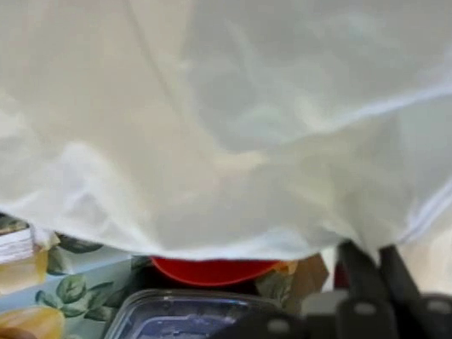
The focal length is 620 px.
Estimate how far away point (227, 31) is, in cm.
13.7
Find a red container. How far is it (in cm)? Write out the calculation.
Position in the image: (206, 273)
Endpoints: (160, 271), (262, 274)
Size in the image = √((262 - 160)² + (274 - 271)²) = 102 px
Physical size ≈ 8.2 cm
Depth = focal length × physical size / size in the image = 620 × 8.2 / 102 = 49.8 cm
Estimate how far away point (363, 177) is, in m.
0.146
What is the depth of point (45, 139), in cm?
14.6
